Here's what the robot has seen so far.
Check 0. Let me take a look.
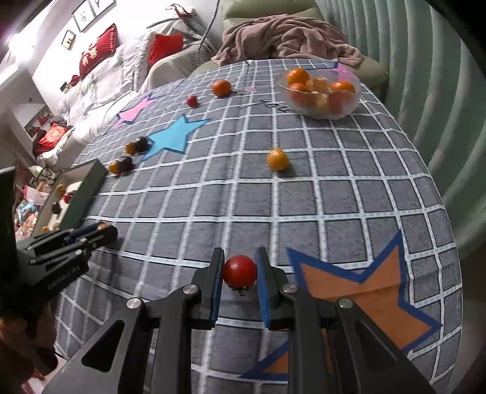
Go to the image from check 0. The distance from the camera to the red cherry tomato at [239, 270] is 9.9 centimeters.
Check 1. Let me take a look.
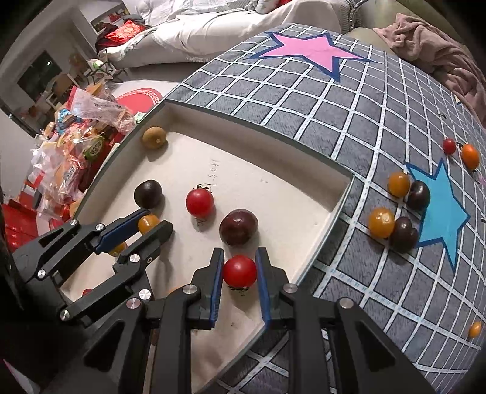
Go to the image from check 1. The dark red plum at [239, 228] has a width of 2.8 centimeters.
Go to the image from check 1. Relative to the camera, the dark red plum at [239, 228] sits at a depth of 12.0 centimeters.
